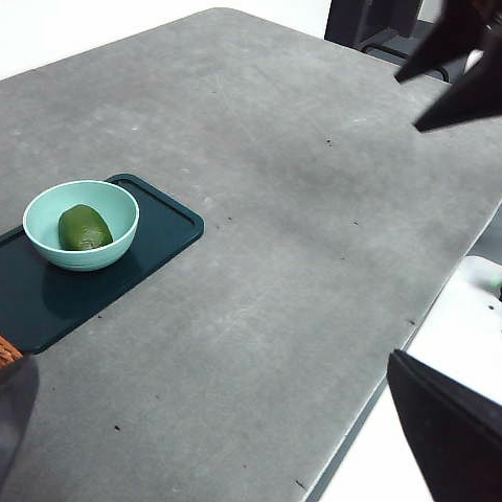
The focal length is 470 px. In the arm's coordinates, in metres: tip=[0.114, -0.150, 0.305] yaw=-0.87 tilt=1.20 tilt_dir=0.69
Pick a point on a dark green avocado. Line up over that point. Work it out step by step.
Dark green avocado: pixel (84, 226)
Where the gripper would land: below the picture
Offset right in the picture ~ -0.141 m
Offset up in the picture ~ 0.344 m
Picture right, in the arm's axes = (cos(yaw), sin(yaw)) = (cos(-0.87), sin(-0.87)) = (0.645, -0.764)
Picture up, in the arm's axes = (-sin(yaw), cos(yaw)) = (0.764, 0.645)
Move = offset right * picture right + offset up * picture up = -0.141 * (0.645, -0.764) + 0.344 * (0.764, 0.645) = (0.172, 0.330) m
Goal = tip + move = (0.114, -0.150) + (0.172, 0.330) = (0.286, 0.180) m
Length of the move = sqrt(0.172**2 + 0.330**2) = 0.372 m
Already lined up (within 0.02 m)? 0.372 >= 0.02, so no
